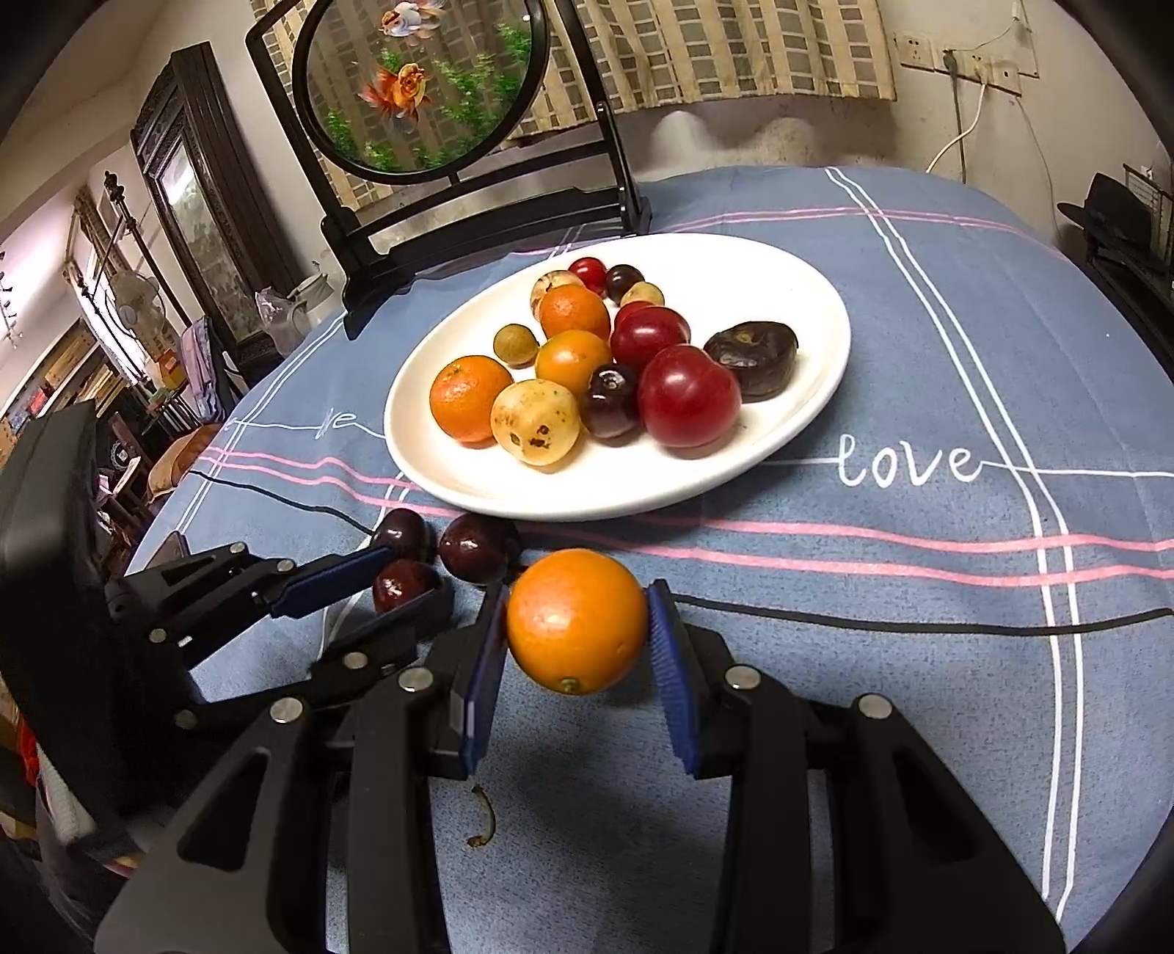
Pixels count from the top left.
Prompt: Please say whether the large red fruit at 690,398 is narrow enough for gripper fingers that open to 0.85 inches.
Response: No.

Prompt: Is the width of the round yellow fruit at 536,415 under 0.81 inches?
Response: No.

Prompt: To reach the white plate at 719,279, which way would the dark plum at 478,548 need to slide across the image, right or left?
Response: Right.

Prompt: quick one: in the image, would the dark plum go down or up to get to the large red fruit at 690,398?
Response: Up.

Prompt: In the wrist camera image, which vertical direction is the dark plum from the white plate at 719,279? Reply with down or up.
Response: Down.

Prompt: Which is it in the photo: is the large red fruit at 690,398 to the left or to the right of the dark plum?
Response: Right.

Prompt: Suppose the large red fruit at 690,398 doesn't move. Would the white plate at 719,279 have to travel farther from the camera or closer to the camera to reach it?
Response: Closer.

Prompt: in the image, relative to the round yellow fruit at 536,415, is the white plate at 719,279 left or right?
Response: Right.

